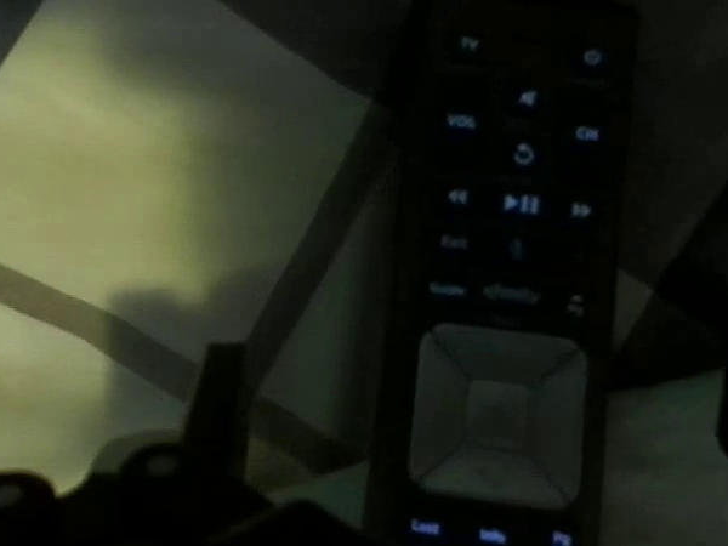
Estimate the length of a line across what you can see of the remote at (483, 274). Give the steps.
Physical size ~ 4.3 cm
Edges: (395, 268), (615, 285)
Size in pixels = sqrt((615 - 395)**2 + (285 - 268)**2) = 221 px
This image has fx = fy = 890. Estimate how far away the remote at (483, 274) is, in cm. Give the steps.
Distance from the camera = focal length * physical size / size in pixels = 890 * 4.3 / 221 = 17.3 cm
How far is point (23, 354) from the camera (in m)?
0.201
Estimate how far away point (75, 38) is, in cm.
19.2
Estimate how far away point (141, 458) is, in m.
0.116
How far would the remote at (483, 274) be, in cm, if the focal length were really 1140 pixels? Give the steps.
Distance from the camera = focal length * physical size / size in pixels = 1140 * 4.3 / 221 = 22.2 cm
